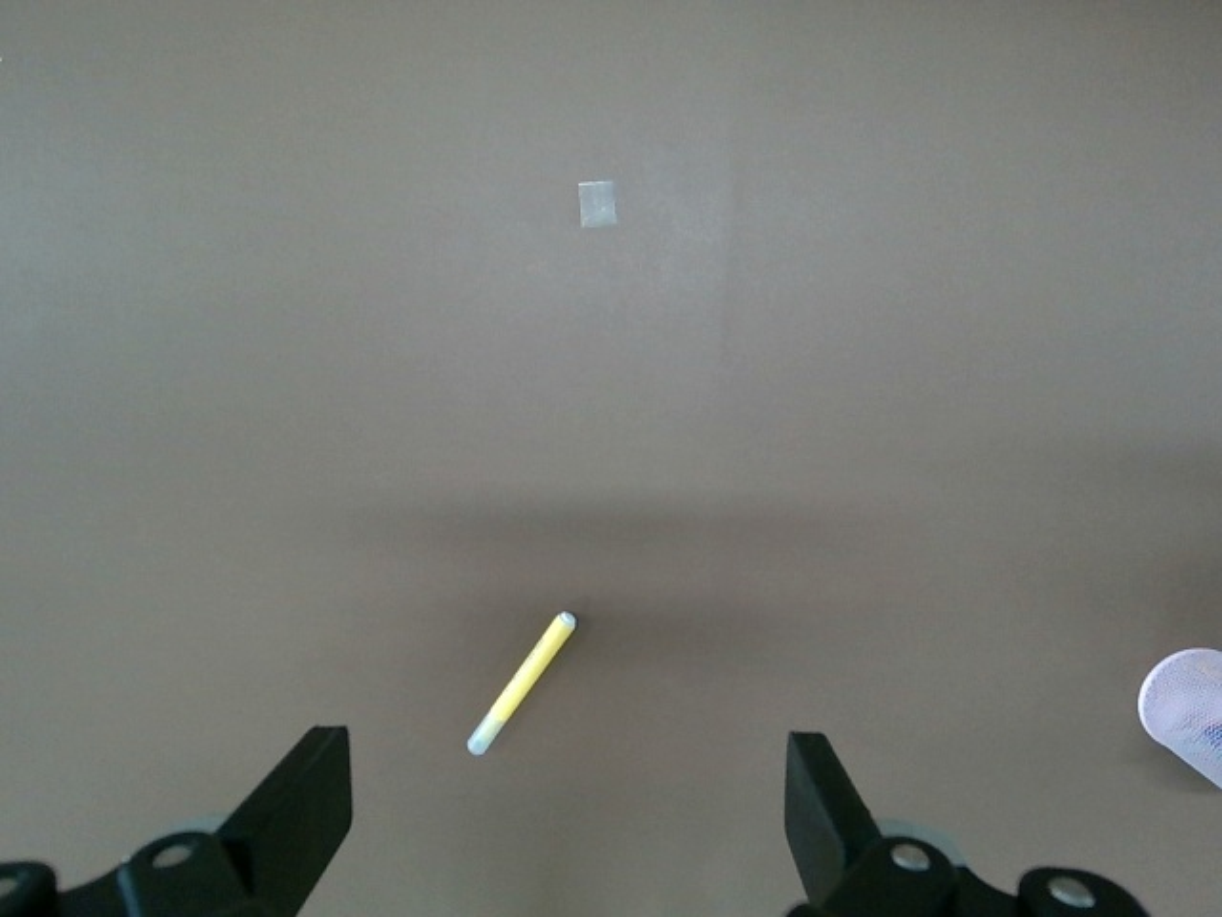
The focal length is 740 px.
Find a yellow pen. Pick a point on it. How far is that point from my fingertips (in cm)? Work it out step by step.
Where the fingertips would meet: pixel (570, 746), depth ≈ 16.4 cm
Yellow pen: pixel (562, 625), depth ≈ 54.6 cm
Ahead = object depth - fingertip depth = 54.6 - 16.4 = 38.2 cm
Right of the fingertips ≈ -3.0 cm
Down from the fingertips ≈ 5.5 cm
Distance = √(ahead² + right² + down²) = √(38.2² + (-3.0)² + 5.5²) = 38.7 cm
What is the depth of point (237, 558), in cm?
55.8
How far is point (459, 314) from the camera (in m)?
0.523
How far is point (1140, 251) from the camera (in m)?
0.500
